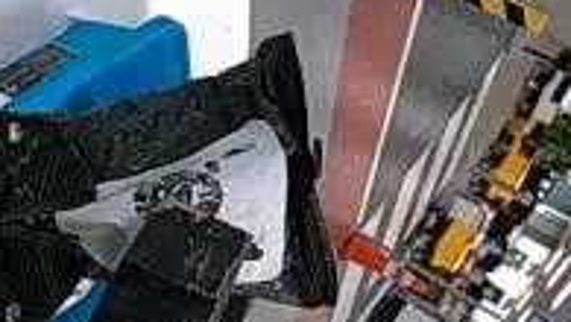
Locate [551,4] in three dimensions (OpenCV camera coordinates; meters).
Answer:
(0.961, -0.560, 2.330)

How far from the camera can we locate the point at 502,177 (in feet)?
31.708

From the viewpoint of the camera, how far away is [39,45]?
0.448 meters

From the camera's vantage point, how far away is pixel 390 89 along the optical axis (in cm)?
403.1

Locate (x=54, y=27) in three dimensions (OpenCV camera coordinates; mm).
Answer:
(-160, -92, 452)

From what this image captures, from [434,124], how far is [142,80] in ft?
17.758

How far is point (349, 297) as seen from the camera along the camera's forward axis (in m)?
6.014

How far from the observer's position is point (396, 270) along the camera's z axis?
5436 mm

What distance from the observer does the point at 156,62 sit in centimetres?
47.3

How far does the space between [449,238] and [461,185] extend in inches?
40.72

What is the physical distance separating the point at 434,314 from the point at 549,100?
13.323 feet

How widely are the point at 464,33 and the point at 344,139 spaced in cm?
172.4

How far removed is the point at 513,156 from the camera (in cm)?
979.2

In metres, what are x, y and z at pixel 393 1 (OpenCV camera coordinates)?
(0.558, -0.811, 3.336)

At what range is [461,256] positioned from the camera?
877.6cm

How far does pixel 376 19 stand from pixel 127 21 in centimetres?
285.4

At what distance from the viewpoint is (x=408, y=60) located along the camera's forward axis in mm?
4033

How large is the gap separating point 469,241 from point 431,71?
4.793m
